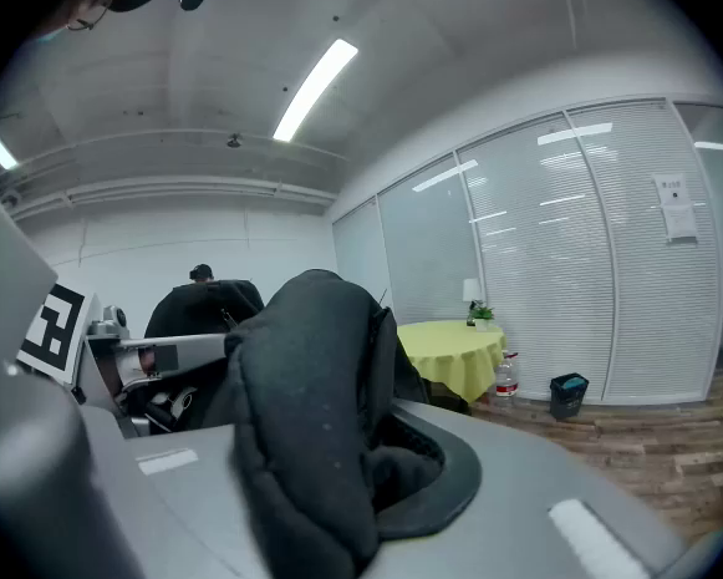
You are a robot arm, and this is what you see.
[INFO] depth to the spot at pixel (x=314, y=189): 2.79m
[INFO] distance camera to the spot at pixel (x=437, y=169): 1.80m
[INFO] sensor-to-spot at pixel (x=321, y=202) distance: 3.12m
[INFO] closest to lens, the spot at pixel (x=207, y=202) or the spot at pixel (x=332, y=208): the spot at pixel (x=207, y=202)
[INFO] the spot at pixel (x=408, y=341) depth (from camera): 1.34m
